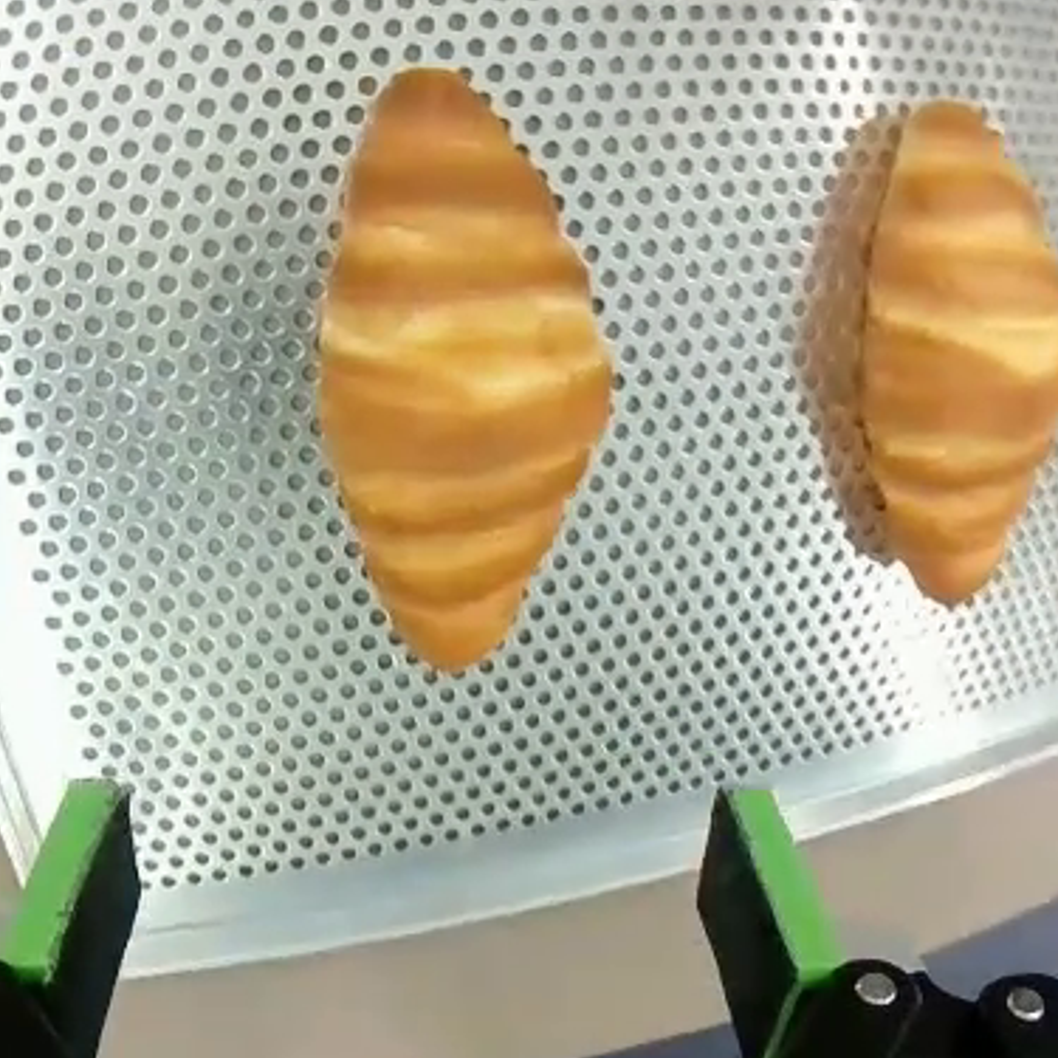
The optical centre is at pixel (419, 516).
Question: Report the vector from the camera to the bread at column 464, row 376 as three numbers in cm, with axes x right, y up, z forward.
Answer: (0.9, 3.0, 21.7)

